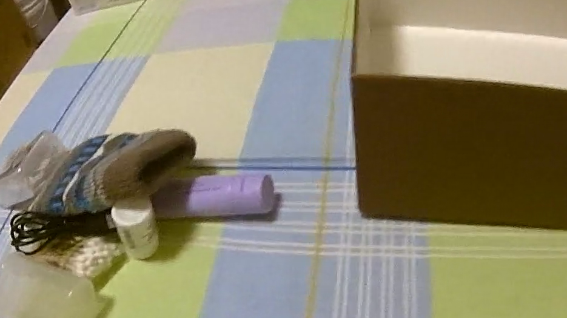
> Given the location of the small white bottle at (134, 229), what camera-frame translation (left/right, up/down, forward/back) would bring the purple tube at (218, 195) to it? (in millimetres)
left by 54 millimeters, down by 23 millimeters and back by 24 millimeters
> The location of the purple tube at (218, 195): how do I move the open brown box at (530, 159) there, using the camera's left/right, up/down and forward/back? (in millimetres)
left by 180 millimeters, down by 17 millimeters and forward by 104 millimeters
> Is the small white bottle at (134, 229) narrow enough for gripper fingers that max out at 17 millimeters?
no
